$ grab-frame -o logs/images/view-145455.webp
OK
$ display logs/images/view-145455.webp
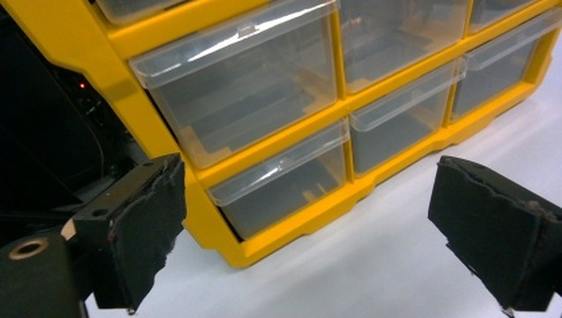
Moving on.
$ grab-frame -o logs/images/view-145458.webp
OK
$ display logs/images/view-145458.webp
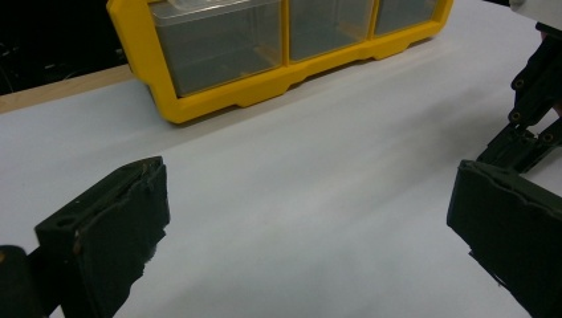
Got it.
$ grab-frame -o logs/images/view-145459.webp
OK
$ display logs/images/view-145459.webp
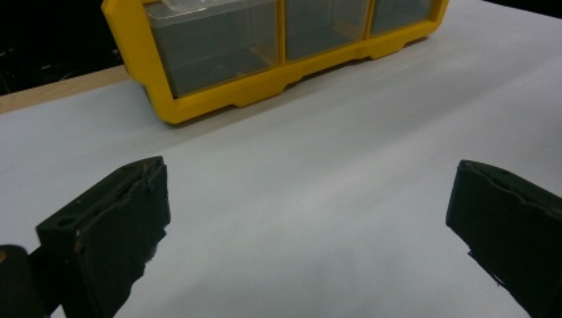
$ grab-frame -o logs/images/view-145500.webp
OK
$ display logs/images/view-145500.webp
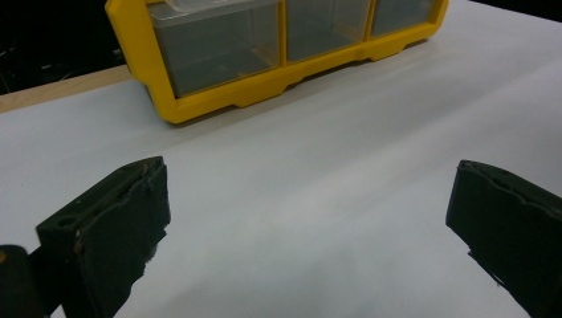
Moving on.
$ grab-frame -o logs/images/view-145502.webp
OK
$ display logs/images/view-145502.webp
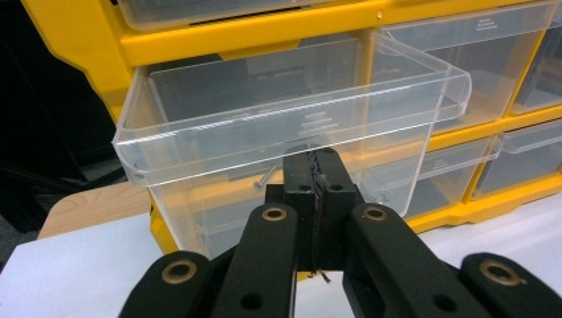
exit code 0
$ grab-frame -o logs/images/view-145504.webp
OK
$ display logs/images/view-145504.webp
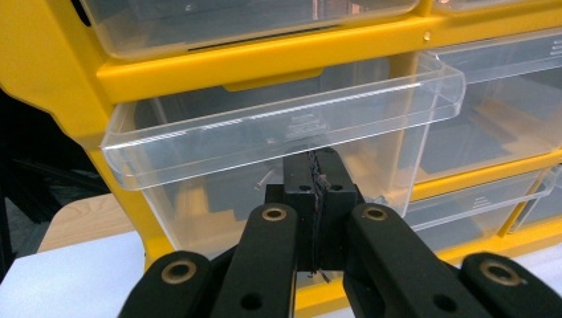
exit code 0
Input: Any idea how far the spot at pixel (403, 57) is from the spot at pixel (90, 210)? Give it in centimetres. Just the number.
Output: 40.3
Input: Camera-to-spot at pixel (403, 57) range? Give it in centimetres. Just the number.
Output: 12.1
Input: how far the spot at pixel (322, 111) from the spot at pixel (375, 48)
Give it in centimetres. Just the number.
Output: 4.8
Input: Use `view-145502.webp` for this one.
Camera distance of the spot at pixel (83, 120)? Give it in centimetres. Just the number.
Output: 113.2
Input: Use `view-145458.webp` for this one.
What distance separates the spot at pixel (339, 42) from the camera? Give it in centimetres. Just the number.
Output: 32.8
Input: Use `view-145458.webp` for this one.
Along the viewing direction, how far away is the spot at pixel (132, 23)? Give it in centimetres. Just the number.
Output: 20.0
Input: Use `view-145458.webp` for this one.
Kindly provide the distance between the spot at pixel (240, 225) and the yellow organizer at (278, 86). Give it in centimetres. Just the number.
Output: 16.3
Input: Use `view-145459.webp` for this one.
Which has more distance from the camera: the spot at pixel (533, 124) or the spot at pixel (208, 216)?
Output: spot at pixel (533, 124)
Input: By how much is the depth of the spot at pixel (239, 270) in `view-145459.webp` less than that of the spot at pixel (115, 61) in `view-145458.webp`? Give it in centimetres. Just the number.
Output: 139.1
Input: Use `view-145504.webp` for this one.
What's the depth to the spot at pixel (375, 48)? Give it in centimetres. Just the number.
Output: 11.0
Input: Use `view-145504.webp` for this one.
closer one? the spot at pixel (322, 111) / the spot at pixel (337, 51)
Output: spot at pixel (322, 111)
